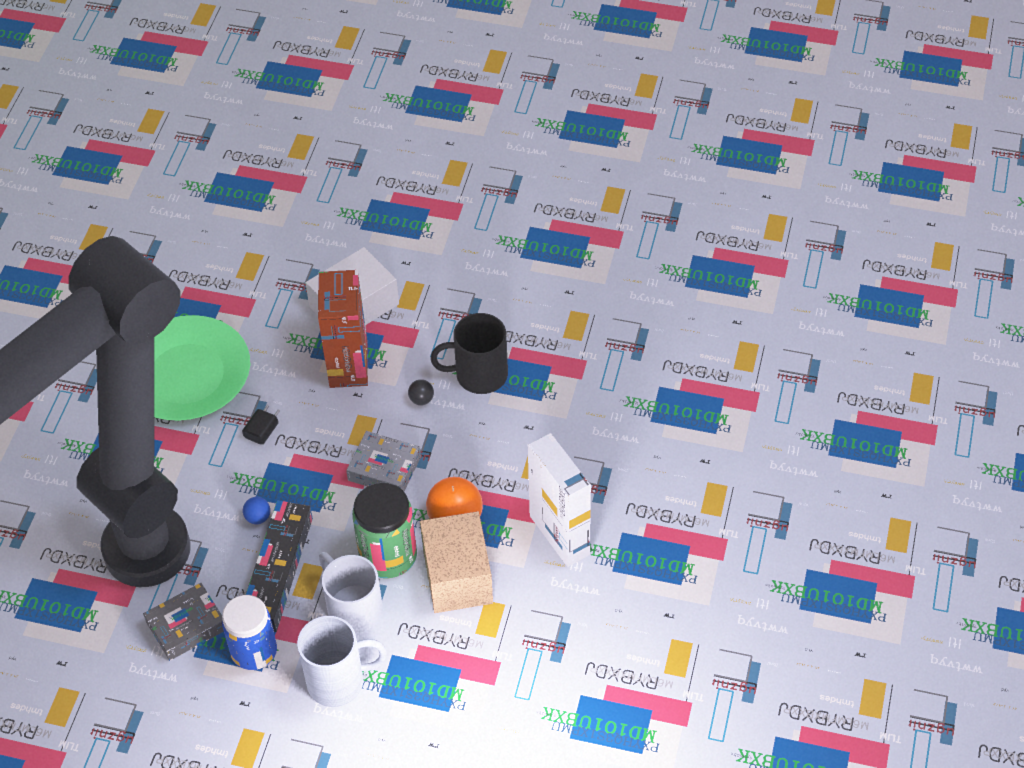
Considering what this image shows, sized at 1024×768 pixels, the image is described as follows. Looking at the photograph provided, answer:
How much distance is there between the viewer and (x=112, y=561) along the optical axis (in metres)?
2.752

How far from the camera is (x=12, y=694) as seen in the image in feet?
8.763

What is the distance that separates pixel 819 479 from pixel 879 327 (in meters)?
0.301

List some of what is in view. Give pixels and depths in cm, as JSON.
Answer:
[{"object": "box", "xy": [184, 621], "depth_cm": 270.1}]

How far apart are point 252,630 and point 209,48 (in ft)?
4.026

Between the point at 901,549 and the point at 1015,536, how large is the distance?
0.164m

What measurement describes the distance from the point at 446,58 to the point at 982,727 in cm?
147.4

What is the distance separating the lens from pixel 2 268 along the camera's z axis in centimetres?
312.2

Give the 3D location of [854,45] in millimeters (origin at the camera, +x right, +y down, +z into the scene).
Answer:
(588, -582, 3375)

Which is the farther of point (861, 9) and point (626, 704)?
point (861, 9)

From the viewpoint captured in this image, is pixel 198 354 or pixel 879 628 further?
pixel 198 354

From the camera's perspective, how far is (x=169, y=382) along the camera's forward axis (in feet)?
9.760

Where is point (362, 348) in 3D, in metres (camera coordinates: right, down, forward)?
(-0.220, -0.052, 2.892)

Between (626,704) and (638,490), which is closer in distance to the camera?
(626,704)

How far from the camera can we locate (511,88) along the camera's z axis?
3.333 meters

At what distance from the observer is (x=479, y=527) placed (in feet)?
8.919

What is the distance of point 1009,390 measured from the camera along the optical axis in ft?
9.626

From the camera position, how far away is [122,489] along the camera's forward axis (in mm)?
2619
